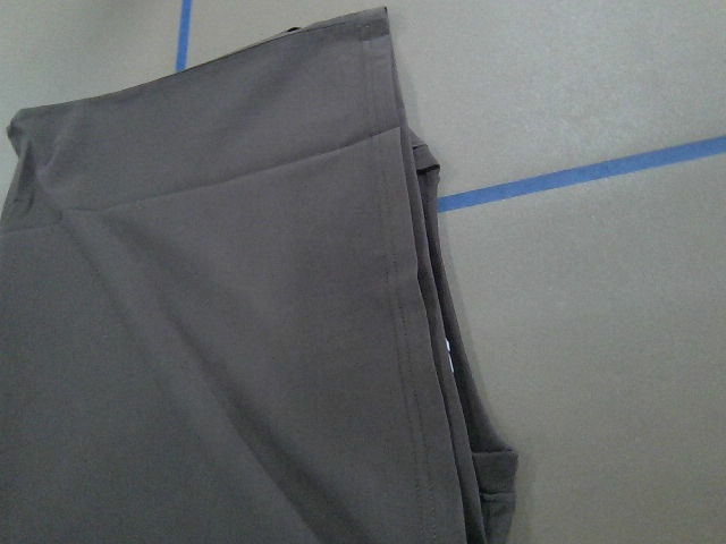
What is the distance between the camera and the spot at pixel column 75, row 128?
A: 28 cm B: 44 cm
B

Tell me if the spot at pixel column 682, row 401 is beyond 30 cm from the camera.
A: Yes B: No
B

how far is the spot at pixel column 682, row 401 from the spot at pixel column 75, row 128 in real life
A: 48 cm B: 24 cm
A

